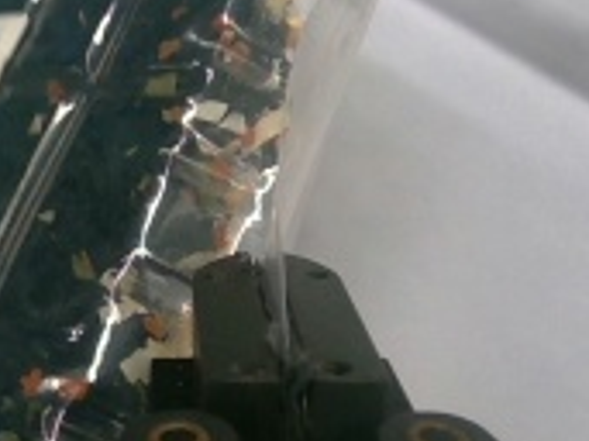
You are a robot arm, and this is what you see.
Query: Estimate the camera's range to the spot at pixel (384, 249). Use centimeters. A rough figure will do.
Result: 18 centimeters.
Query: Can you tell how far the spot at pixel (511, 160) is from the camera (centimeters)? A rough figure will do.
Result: 19 centimeters.
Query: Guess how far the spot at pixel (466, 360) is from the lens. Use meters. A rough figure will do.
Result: 0.16 meters.
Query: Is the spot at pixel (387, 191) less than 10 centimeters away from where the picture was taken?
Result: No.
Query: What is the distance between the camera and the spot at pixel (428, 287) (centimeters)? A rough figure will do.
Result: 17 centimeters.
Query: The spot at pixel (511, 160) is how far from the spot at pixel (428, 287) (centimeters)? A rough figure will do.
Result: 4 centimeters.
